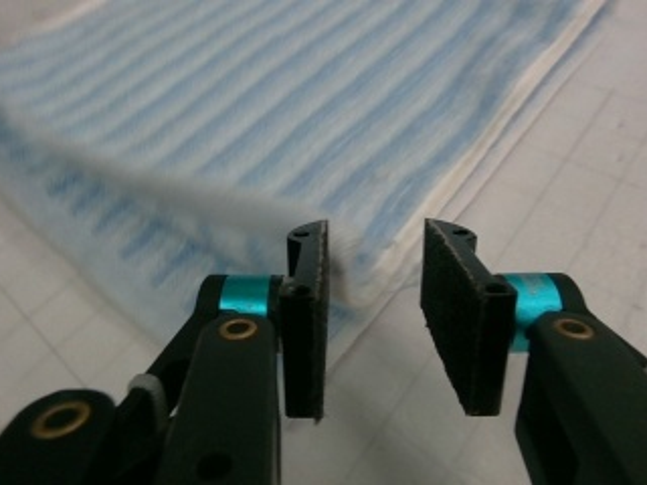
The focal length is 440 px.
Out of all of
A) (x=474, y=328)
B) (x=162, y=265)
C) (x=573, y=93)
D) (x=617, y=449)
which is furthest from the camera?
(x=573, y=93)

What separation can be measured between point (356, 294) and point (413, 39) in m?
0.145

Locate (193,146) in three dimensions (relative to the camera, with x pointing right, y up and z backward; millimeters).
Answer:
(-57, 42, -193)

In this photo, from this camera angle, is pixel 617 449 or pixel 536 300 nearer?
pixel 617 449

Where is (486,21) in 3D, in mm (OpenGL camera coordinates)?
(81, 111, -217)

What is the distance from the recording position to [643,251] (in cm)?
13.7

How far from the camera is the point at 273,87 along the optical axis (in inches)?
8.19

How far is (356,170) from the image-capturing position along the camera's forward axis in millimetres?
170

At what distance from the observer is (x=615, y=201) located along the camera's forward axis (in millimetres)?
149

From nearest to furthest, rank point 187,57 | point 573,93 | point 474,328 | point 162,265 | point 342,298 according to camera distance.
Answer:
point 474,328 < point 342,298 < point 162,265 < point 573,93 < point 187,57

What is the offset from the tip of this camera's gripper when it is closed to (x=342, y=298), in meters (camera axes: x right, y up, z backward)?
(-0.005, -0.010, -0.022)

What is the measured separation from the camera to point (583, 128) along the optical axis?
6.75 inches

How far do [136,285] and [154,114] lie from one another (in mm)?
96

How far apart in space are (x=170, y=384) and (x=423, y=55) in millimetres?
191

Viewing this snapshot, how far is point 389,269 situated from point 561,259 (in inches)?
2.19

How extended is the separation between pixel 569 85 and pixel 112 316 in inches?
8.03

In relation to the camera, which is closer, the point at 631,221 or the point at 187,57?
the point at 631,221

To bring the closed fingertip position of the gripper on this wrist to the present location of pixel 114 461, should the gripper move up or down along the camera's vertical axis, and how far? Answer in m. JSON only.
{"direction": "down", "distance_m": 0.019}

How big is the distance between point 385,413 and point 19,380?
11.4cm

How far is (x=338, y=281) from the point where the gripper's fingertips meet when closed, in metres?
0.024

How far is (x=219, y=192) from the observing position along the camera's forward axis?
0.170 meters

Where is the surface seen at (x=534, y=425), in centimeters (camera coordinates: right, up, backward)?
(3.1, -2.7, -6.4)

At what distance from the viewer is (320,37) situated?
228 millimetres

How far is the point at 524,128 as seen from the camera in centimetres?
17.5

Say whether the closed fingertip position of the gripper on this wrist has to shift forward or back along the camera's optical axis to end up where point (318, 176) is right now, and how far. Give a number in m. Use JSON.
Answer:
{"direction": "forward", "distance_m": 0.059}

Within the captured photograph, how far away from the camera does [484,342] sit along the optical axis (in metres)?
0.069

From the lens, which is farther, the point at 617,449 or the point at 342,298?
the point at 342,298
